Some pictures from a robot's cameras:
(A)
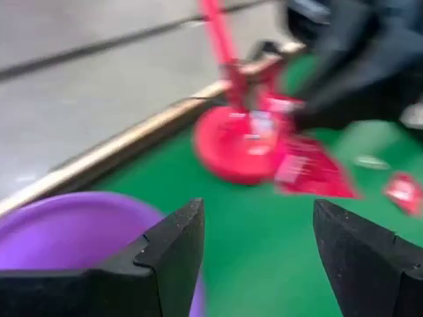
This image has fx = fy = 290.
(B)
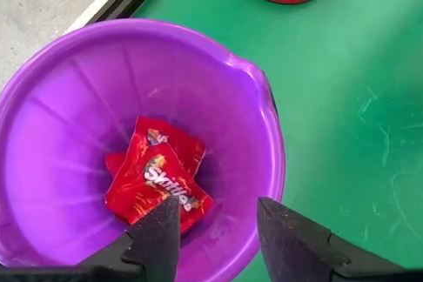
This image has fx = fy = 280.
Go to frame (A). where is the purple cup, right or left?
left
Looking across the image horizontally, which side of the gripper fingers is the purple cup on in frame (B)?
left
